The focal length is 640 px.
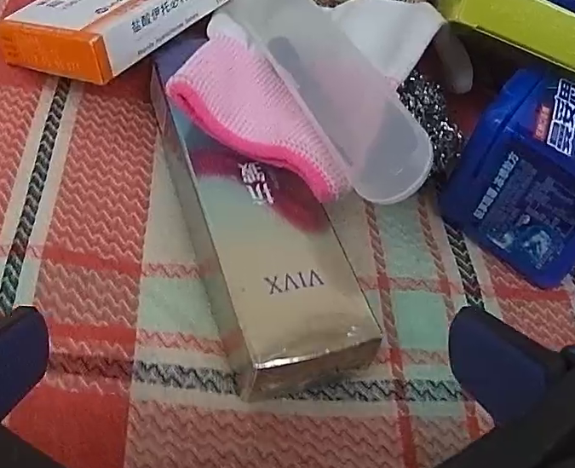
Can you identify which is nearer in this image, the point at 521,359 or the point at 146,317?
the point at 521,359

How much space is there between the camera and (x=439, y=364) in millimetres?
195

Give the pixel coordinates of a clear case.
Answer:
(343,101)

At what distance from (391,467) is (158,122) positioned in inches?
6.02

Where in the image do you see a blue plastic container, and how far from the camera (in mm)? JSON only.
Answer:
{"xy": [548, 178], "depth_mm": 194}

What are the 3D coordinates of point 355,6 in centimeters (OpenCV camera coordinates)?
(2.7, -8.8, 23.4)

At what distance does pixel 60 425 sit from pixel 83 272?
53mm

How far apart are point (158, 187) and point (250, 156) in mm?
40

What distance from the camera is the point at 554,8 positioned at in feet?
0.66

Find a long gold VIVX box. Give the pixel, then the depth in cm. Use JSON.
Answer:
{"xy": [292, 263], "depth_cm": 18.4}

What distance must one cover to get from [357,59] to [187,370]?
0.12m

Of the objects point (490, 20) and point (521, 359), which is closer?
point (521, 359)

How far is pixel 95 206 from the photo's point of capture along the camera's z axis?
0.692ft

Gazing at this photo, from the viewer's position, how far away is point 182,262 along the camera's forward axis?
204mm

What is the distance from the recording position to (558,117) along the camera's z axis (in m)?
0.20

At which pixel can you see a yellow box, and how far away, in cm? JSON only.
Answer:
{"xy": [539, 25], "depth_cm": 20.3}

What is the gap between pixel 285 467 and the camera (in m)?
0.16

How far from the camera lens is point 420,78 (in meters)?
0.22

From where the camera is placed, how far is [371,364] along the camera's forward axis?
0.628ft

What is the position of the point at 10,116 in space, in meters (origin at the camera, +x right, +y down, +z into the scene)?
(-0.108, -0.044, 0.227)

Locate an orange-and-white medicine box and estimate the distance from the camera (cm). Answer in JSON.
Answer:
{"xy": [122, 8], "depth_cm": 22.4}

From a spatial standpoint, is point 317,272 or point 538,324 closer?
point 317,272
